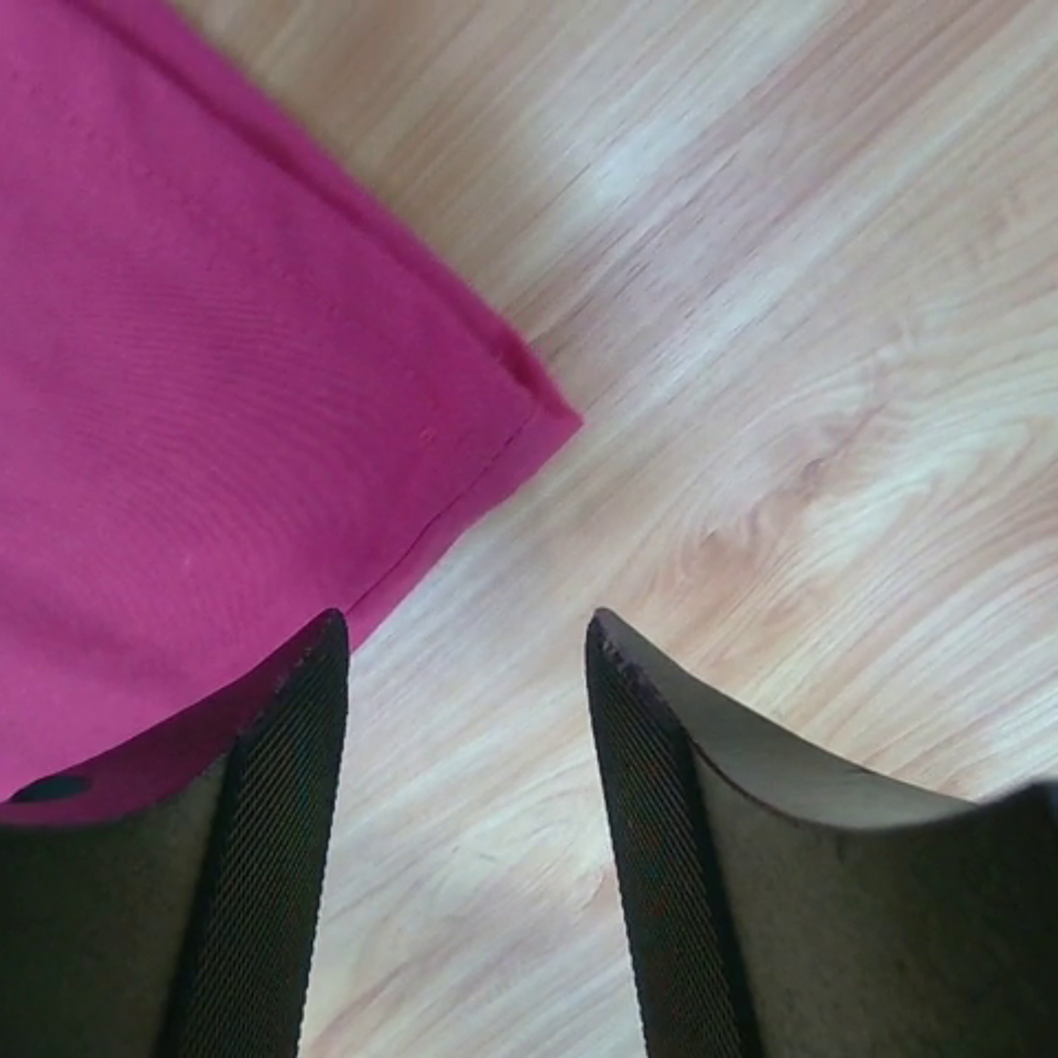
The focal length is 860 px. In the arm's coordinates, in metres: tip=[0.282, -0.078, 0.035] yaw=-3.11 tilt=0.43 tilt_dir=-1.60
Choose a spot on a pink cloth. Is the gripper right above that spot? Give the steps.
Pink cloth: at (135, 397)
Going straight down, the gripper lands at: (467, 586)
Gap right in the picture ≈ -0.057 m
Gap up in the picture ≈ 0.040 m
Picture right, in the arm's axes = (cos(yaw), sin(yaw)) = (cos(-3.11), sin(-3.11)) = (-1.000, -0.032)
Picture up, in the arm's axes = (-sin(yaw), cos(yaw)) = (0.032, -1.000)
Move = gap right × picture right + gap up × picture up = -0.057 × (-1.000, -0.032) + 0.040 × (0.032, -1.000) = (0.058, -0.038) m
New position = tip + move = (0.282, -0.078) + (0.058, -0.038) = (0.340, -0.116) m
Length of the move = √(0.058² + (-0.038)²) = 0.069 m
Lined up (within 0.02 m)? 0.069 ≥ 0.02, so no
